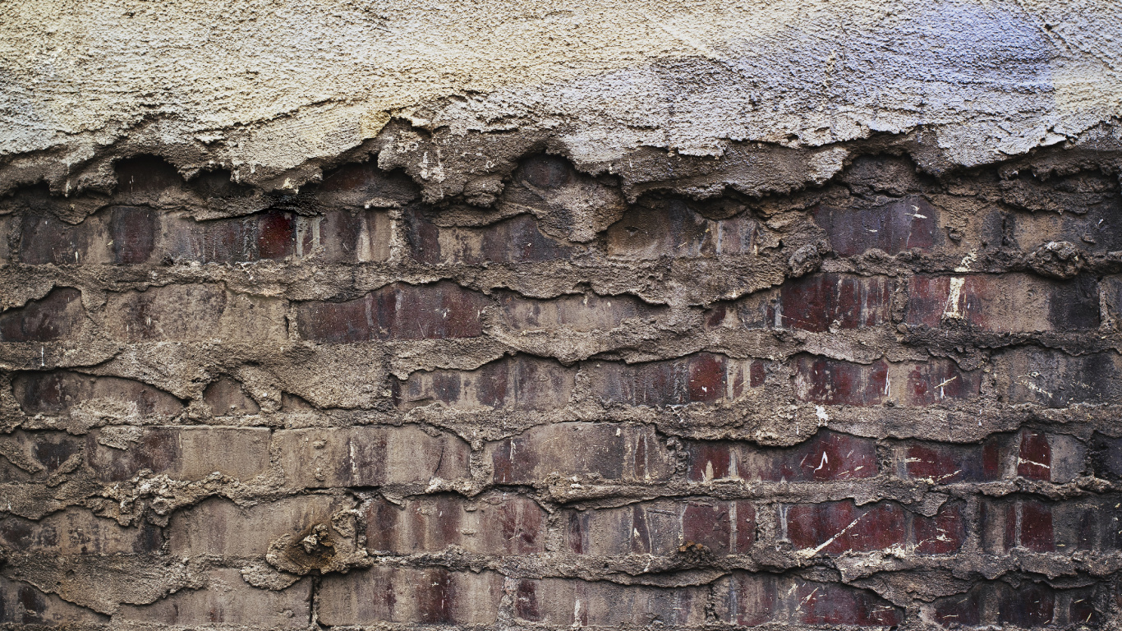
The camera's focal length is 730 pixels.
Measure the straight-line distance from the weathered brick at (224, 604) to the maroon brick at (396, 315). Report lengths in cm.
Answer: 35.6cm.
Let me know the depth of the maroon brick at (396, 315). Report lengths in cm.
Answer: 76.4cm.
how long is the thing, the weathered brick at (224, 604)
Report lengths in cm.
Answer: 20.7cm.
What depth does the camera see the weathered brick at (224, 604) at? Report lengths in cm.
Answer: 77.2cm.
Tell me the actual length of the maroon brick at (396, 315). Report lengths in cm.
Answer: 20.1cm.
